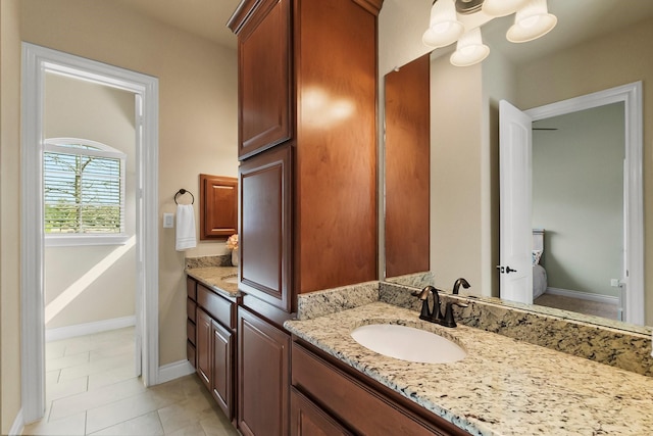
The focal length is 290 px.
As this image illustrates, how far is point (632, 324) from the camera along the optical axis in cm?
80

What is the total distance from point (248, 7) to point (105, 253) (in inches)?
128

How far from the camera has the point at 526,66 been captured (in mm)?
1001

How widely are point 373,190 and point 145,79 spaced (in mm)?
2024

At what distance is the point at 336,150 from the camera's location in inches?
51.1

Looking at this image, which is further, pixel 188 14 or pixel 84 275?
pixel 84 275

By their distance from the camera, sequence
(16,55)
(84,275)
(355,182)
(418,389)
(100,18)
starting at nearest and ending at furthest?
(418,389), (355,182), (16,55), (100,18), (84,275)

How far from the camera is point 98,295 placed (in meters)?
3.31

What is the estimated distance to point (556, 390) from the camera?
66cm

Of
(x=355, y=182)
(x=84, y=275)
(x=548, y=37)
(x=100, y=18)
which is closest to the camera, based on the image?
(x=548, y=37)

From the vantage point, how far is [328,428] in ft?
3.02

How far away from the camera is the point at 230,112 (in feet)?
8.78

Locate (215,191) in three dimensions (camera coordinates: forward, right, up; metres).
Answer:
(2.59, -0.99, 0.24)

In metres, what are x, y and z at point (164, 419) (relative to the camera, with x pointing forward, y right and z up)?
(1.85, -1.04, -1.29)

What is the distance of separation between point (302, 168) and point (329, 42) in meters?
0.59

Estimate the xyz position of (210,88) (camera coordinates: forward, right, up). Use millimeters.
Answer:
(2566, -1032, 1155)

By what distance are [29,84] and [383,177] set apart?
222 cm

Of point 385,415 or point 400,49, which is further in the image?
point 400,49

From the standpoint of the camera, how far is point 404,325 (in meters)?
1.15

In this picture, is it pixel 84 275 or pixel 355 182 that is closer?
pixel 355 182

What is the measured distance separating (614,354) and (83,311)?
4.31 metres

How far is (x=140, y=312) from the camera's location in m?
2.28

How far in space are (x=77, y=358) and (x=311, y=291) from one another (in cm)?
283
